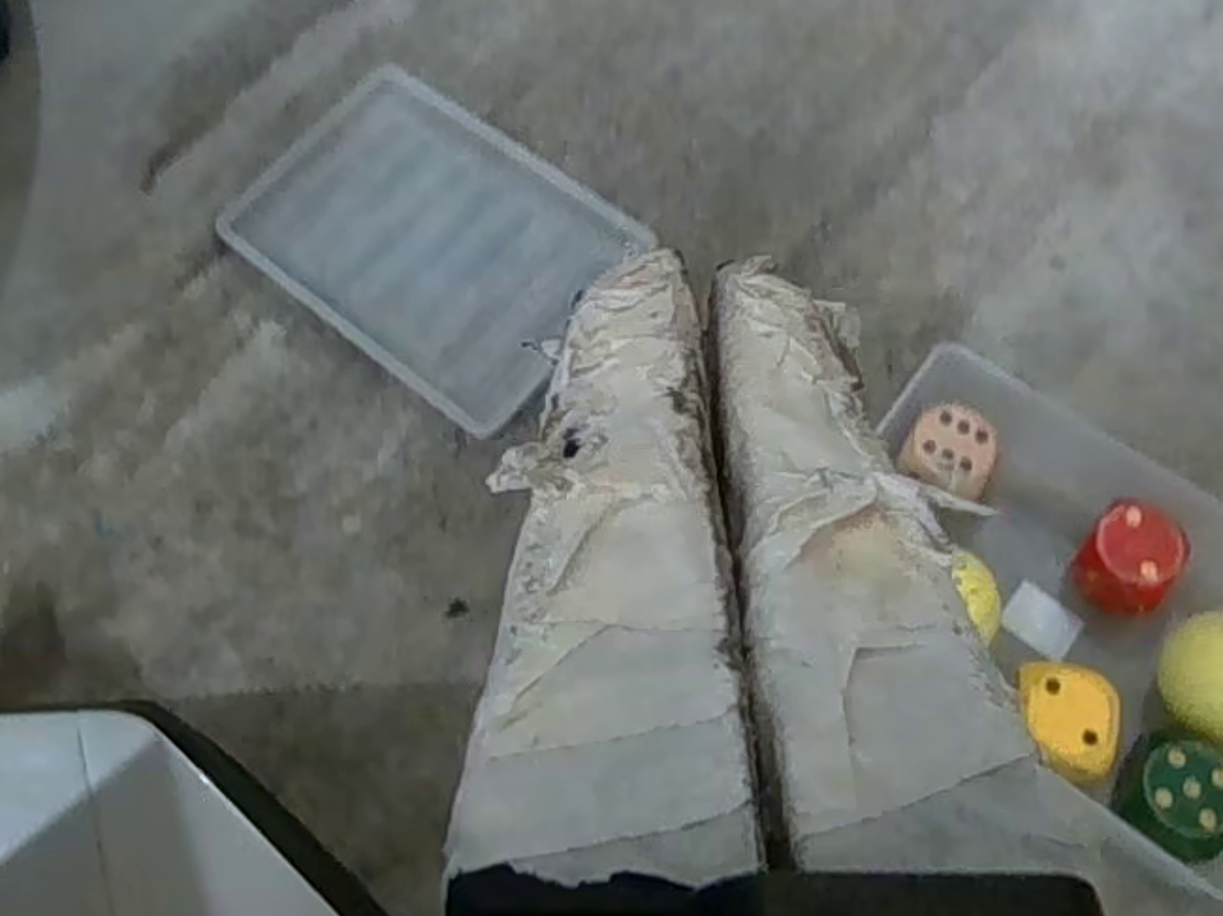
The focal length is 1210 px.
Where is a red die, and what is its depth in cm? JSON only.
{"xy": [1131, 555], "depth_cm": 64.4}
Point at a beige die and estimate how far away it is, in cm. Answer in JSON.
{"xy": [949, 446], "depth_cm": 68.4}
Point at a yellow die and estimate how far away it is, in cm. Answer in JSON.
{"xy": [1071, 721], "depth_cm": 61.0}
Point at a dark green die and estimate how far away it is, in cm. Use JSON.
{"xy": [1180, 794], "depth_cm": 59.3}
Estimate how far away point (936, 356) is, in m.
0.712
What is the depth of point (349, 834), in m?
0.676
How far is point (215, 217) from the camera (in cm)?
87.7
